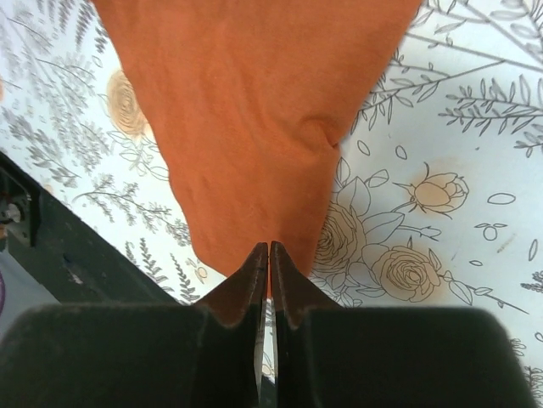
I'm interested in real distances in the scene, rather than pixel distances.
Input: What distance separates the point at (351,121) from the point at (163,70)? A rough figure will do. Say it as you would aloud.
Output: one hundred eight millimetres
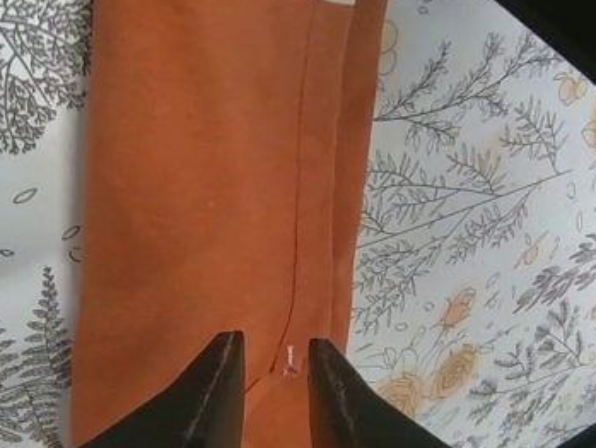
Input: What distance separates the point at (508,118) from the point at (427,67)? A rough figure will do. Say it as you would aloud.
Output: fifty-three millimetres
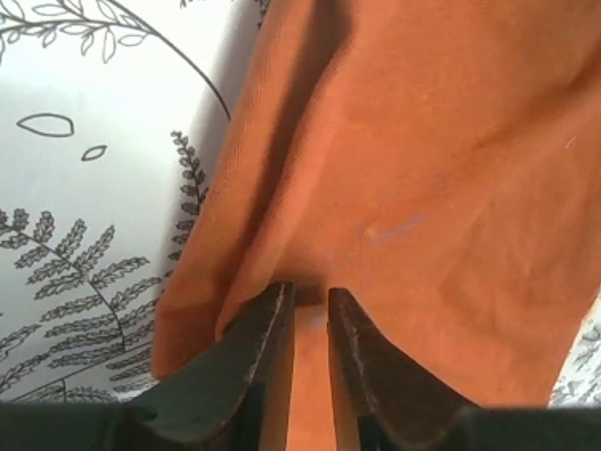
Input: What distance separates the point at (353,117) from the point at (329,66)? A rough figure will do. Say it as you would aloud.
Output: fourteen millimetres
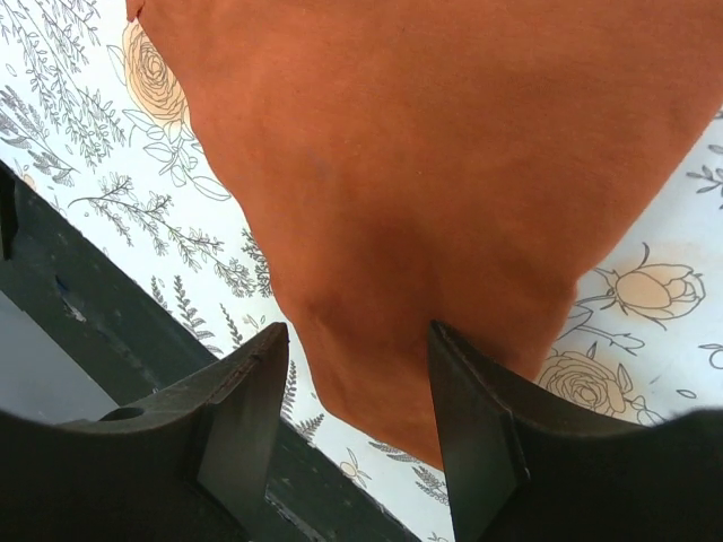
Input: What distance separates the point at (99,385) from the point at (2,340)? A rough figure will do. Say it as you would aloud.
Output: one hundred thirty-nine millimetres
